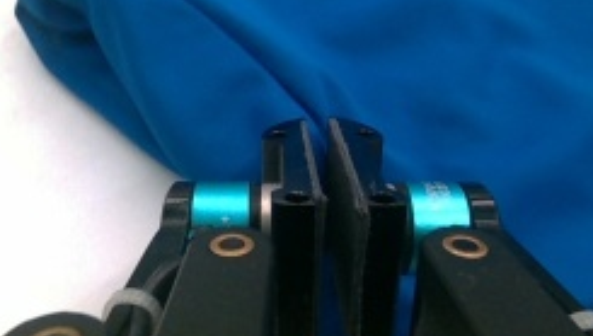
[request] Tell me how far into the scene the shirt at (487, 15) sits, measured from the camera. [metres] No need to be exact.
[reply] 0.15 metres or so.
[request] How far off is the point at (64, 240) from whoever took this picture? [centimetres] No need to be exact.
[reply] Depth: 12 centimetres.
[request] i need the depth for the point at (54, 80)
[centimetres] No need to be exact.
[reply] 14 centimetres or so.
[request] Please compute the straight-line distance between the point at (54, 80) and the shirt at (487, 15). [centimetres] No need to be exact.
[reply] Estimated: 12 centimetres.
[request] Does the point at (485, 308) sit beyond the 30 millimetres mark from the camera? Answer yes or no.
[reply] Yes
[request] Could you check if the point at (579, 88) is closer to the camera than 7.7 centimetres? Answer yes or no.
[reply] No
